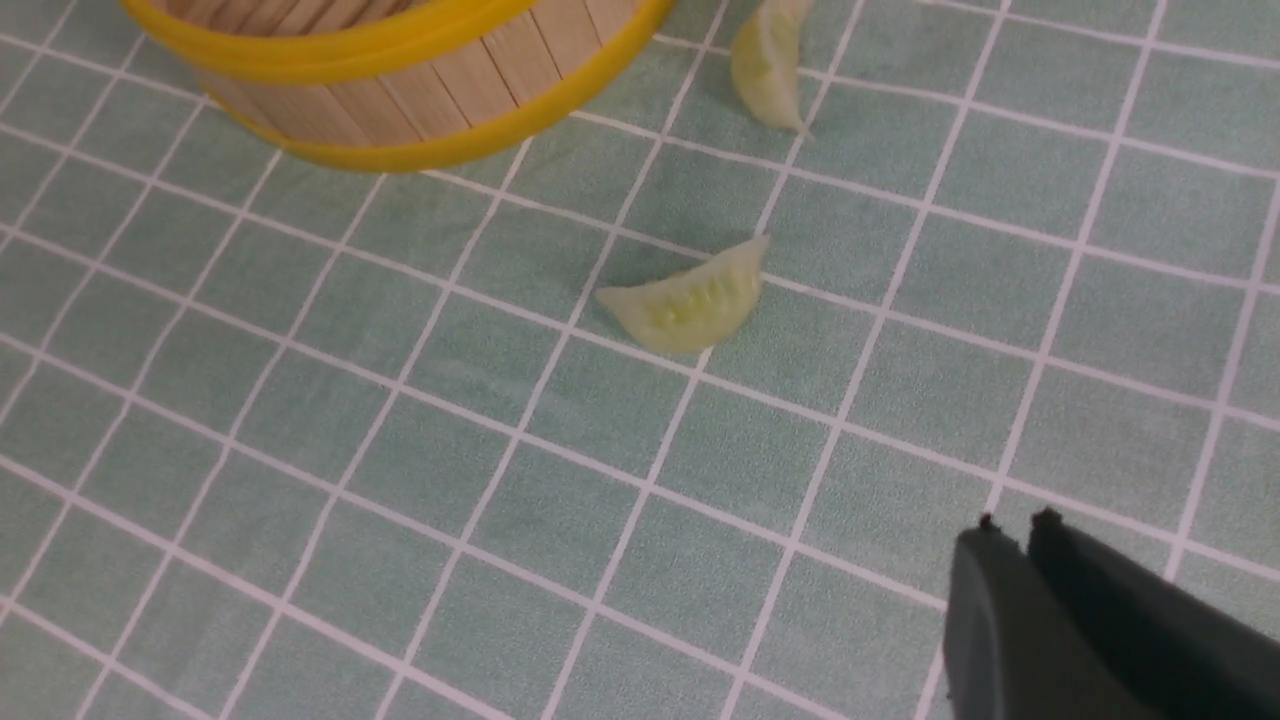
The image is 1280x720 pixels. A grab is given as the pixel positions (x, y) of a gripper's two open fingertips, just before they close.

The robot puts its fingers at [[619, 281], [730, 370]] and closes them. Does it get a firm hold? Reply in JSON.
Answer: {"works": false, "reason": "slips"}

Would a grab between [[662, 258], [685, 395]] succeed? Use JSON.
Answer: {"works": true}

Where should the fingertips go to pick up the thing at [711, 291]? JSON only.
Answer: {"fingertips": [[643, 253], [749, 381]]}

